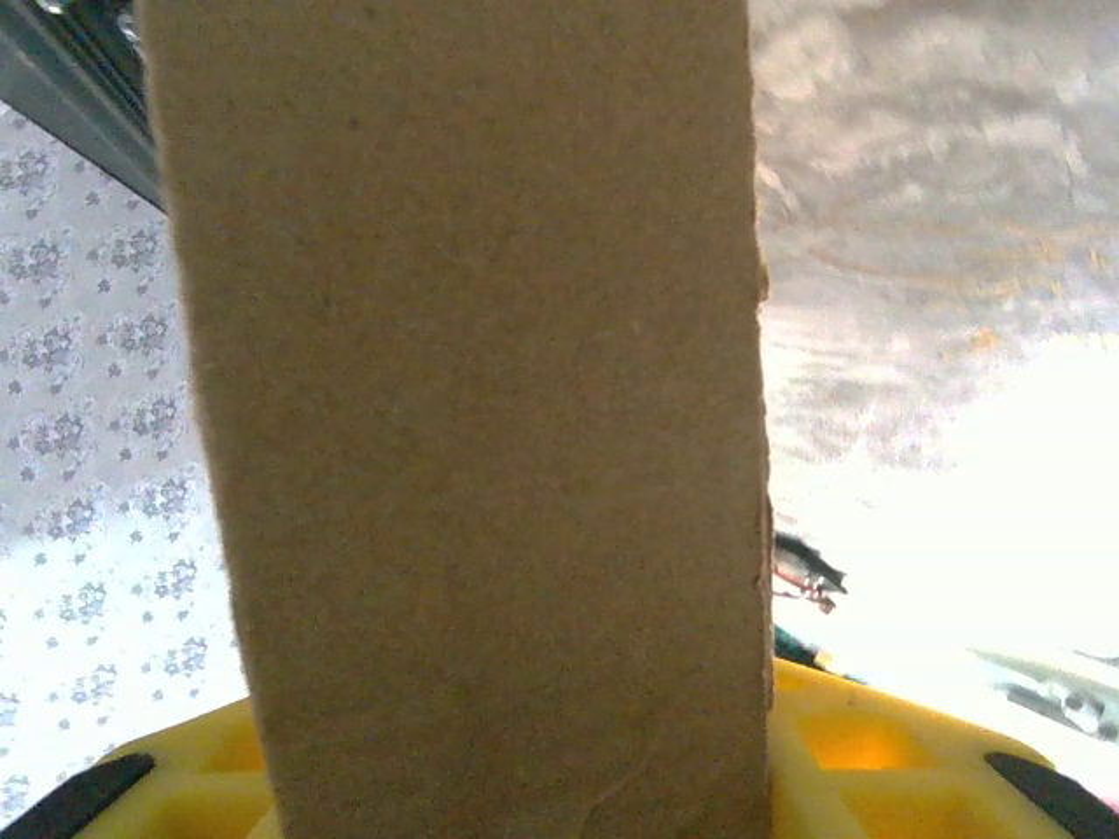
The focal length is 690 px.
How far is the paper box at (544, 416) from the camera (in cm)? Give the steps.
True size ≈ 4.6 cm
Edge pixels: (200, 426), (764, 410)
Size in the image = √((764 − 200)² + (426 − 410)²) = 564 px
Depth = focal length × true size ÷ size in the image = 690 × 4.6 ÷ 564 = 5.6 cm
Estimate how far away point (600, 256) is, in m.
0.056
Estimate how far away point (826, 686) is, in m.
0.076
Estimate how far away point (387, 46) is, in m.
0.051
